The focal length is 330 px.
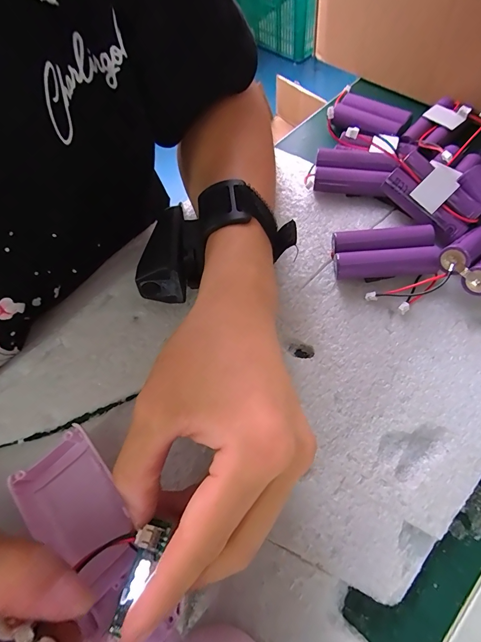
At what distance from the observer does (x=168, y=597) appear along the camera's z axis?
0.114m

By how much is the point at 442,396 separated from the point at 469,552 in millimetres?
78

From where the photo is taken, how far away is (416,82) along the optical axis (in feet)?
1.003

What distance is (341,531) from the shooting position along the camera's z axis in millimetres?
168

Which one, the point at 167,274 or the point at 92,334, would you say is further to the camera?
the point at 92,334

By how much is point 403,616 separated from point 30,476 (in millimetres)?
204

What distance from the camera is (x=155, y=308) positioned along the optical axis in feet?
0.774

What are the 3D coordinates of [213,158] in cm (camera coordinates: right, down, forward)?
(-1.7, -11.0, 22.5)

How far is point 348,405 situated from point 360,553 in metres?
0.073

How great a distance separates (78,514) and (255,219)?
0.180m

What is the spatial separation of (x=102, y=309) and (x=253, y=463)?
0.169 m

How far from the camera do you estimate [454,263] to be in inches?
7.74

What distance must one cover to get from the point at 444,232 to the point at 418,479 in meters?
0.165

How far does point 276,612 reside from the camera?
0.521 feet

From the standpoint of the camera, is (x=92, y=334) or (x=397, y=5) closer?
(x=92, y=334)

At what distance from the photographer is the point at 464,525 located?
17.2 cm

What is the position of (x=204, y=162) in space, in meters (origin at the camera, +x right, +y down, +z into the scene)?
(-0.024, -0.107, 0.227)

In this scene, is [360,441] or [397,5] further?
[397,5]

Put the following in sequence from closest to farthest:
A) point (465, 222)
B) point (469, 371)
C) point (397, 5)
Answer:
point (469, 371) < point (465, 222) < point (397, 5)

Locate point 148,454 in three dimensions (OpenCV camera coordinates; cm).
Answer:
(-3.6, 5.3, 13.6)

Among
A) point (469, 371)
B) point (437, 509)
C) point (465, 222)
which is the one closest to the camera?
point (437, 509)

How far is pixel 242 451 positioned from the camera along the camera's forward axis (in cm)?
11.8

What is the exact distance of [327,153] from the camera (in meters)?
0.263
